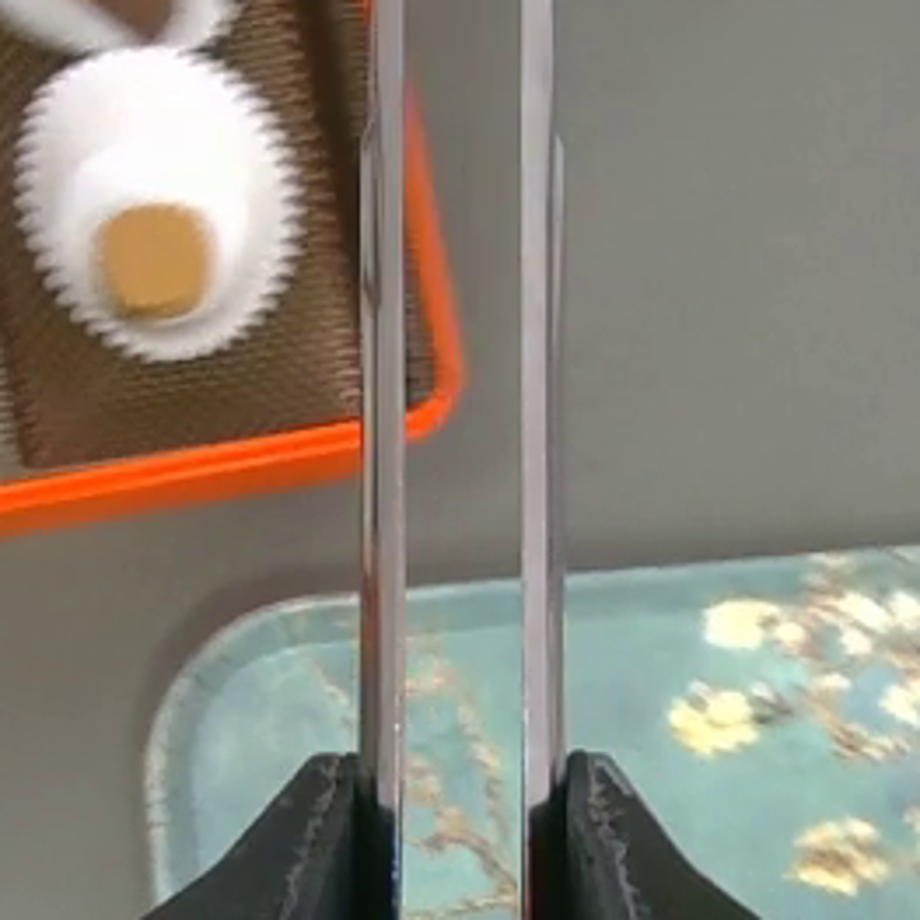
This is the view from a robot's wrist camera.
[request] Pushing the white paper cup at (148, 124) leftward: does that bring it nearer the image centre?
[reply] No.
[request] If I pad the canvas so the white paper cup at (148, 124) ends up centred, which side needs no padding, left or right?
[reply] Right.
